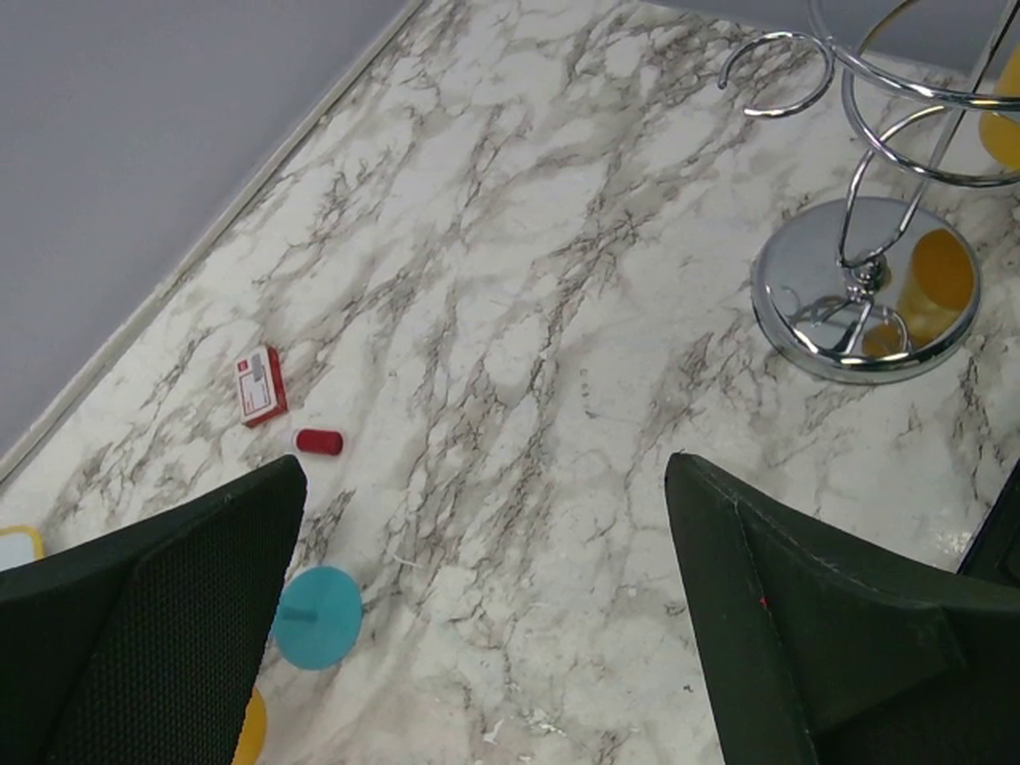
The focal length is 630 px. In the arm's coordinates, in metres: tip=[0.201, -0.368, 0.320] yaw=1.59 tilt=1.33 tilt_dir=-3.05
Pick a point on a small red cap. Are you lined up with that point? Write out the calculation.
Small red cap: at (316, 442)
Where the gripper would land if lowered vertically: (628, 607)
Gap right in the picture ≈ -0.242 m
Gap up in the picture ≈ 0.137 m
Picture right, in the arm's axes = (cos(yaw), sin(yaw)) = (cos(1.59), sin(1.59)) = (-0.019, 1.000)
Picture up, in the arm's axes = (-sin(yaw), cos(yaw)) = (-1.000, -0.019)
Move = gap right × picture right + gap up × picture up = -0.242 × (-0.019, 1.000) + 0.137 × (-1.000, -0.019) = (-0.132, -0.245) m
New position = tip + move = (0.201, -0.368) + (-0.132, -0.245) = (0.069, -0.613) m
Length of the move = √((-0.132)² + (-0.245)²) = 0.278 m
Lined up (within 0.02 m)? 0.278 ≥ 0.02, so no
